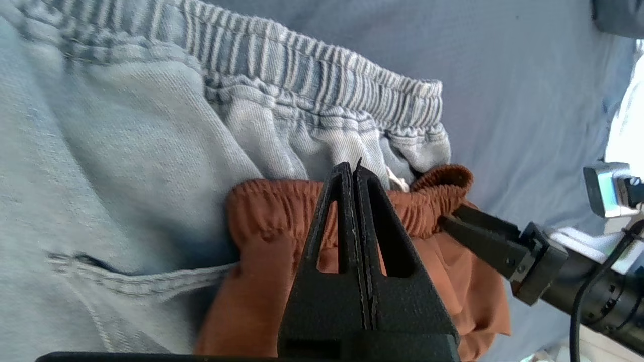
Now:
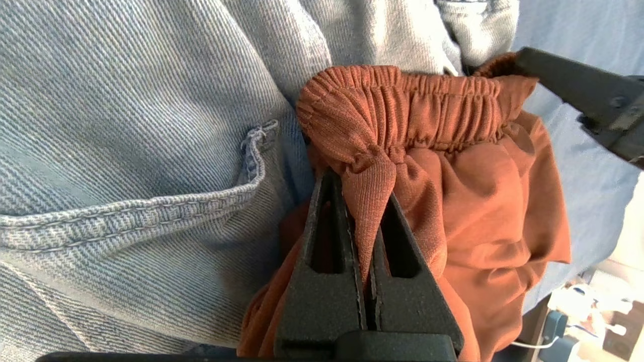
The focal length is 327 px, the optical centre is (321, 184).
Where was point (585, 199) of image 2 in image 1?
hidden
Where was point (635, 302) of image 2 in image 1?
out of view
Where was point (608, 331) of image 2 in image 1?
out of view
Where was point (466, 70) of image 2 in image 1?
[415, 174]
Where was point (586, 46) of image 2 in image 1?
[527, 149]
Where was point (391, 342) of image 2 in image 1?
on the gripper
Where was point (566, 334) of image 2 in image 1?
out of view
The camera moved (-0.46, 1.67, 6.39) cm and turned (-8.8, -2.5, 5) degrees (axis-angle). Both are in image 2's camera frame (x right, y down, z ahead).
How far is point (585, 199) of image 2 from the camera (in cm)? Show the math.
Same point in image 1: hidden, so can't triangulate
Depth by eye ~ 67.1 cm
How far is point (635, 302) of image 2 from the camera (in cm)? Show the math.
Same point in image 1: out of view, so can't triangulate
Depth by eye ~ 115.9 cm
